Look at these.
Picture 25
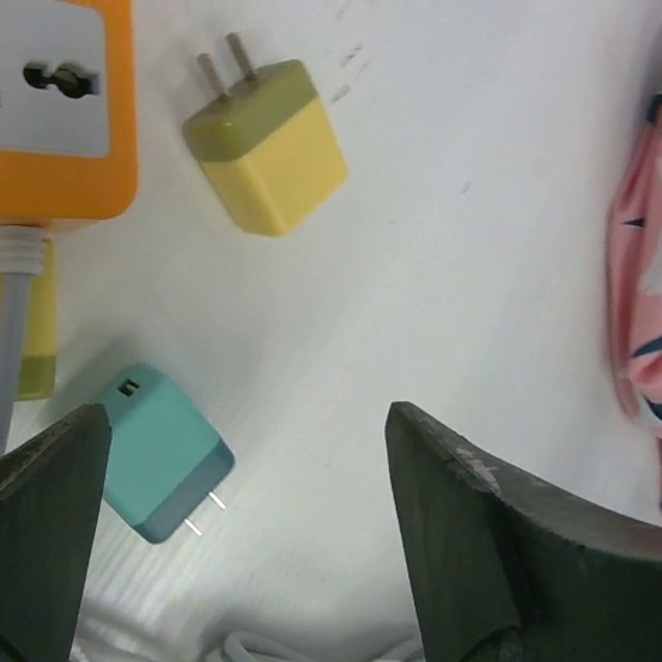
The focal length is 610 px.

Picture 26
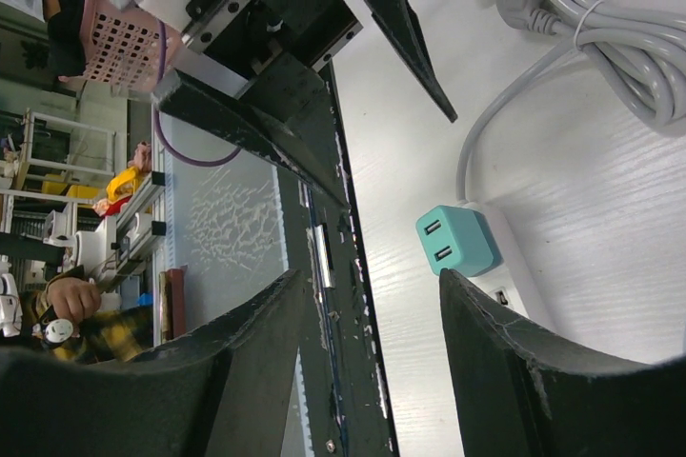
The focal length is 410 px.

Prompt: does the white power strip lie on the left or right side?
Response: Right.

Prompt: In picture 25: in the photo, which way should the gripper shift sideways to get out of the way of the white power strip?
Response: Right.

